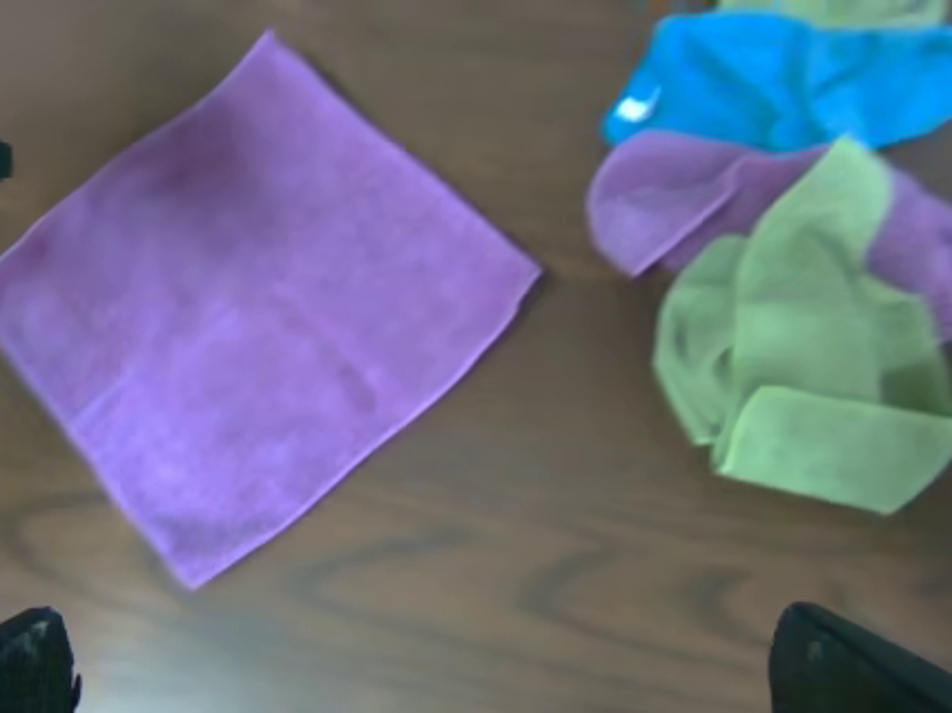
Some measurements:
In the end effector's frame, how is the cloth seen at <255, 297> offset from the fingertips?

left by 10.9 centimeters; down by 7.2 centimeters; forward by 40.8 centimeters

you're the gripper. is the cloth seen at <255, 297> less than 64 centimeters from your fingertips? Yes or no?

yes

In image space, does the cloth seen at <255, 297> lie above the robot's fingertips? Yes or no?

yes

